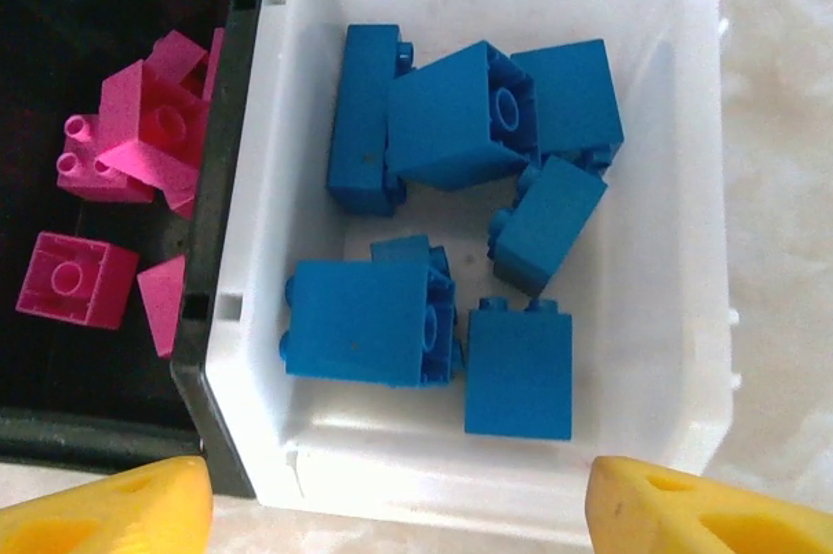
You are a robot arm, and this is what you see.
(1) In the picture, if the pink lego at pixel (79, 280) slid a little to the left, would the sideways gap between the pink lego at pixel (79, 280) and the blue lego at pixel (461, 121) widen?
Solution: yes
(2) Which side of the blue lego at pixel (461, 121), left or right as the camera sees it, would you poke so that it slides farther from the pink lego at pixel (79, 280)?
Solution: left
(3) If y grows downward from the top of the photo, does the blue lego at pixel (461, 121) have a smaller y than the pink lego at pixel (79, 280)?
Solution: yes
